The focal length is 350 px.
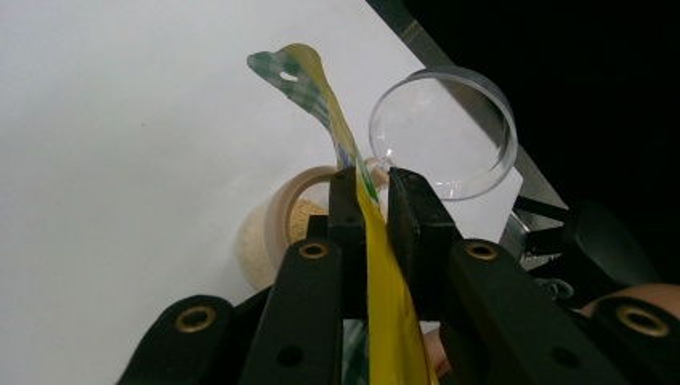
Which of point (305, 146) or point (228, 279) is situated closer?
point (228, 279)

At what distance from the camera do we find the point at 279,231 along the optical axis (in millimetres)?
190

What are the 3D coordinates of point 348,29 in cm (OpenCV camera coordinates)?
(0.9, -17.9, 38.1)

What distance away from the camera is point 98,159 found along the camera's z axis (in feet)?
0.78

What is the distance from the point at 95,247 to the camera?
0.22 metres

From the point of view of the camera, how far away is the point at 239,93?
29.9cm

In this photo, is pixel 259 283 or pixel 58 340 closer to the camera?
pixel 58 340

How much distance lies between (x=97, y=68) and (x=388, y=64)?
0.917 ft

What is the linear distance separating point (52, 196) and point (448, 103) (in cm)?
24.7

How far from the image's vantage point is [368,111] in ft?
1.20

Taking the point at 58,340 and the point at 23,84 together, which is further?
the point at 23,84

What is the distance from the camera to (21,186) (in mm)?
213

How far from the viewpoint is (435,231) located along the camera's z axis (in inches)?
3.09

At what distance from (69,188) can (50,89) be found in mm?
70

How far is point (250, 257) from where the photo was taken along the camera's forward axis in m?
0.27

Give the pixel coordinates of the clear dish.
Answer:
(445, 133)

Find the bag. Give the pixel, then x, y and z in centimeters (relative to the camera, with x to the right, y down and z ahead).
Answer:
(385, 281), at (1.1, 2.1, 8.2)

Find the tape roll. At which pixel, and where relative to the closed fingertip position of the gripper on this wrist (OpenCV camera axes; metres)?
[281, 220], offset (-0.042, 0.013, 0.080)

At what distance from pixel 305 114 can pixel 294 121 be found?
0.045ft

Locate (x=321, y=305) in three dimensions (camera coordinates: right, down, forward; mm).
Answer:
(-3, 19, 60)
